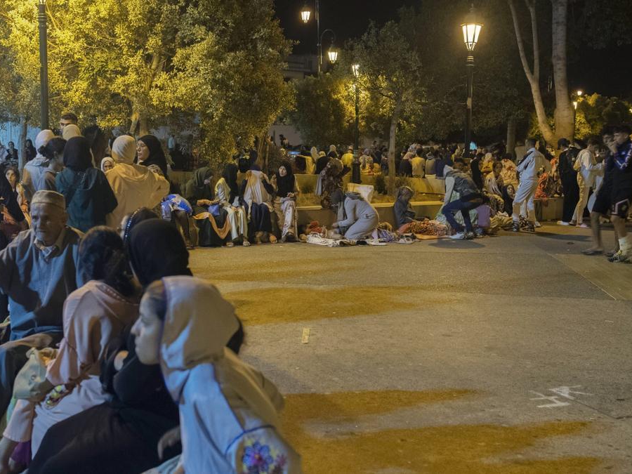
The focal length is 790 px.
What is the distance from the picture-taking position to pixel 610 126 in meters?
12.3

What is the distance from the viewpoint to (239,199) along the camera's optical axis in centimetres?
1348

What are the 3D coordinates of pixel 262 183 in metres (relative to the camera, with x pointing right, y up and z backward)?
(-0.91, 0.92, -13.56)

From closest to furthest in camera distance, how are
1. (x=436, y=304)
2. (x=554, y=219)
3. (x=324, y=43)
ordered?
(x=436, y=304), (x=554, y=219), (x=324, y=43)

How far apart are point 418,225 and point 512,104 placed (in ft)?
68.1

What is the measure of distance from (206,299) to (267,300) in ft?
20.3

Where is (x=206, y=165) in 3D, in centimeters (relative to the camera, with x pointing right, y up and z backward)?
(-236, 154, -1694)

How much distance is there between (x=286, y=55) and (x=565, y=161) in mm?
6406

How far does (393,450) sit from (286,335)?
2.74m

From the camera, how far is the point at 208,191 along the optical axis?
46.0 ft

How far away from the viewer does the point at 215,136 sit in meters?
14.6

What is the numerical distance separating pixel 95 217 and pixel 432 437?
10.6 feet

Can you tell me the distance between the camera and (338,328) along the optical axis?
757 centimetres

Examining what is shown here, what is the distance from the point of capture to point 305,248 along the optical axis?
42.4 feet

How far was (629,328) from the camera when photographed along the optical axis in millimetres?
7806

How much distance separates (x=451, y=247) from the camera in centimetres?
1333

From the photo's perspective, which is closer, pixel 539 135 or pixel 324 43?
pixel 539 135

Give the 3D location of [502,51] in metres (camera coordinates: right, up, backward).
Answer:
(7.23, 7.20, -30.83)

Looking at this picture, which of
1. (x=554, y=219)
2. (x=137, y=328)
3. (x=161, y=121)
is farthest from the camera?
(x=554, y=219)

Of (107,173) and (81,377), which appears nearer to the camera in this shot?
(81,377)

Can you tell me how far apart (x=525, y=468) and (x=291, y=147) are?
35.8m

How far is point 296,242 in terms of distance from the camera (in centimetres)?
1374
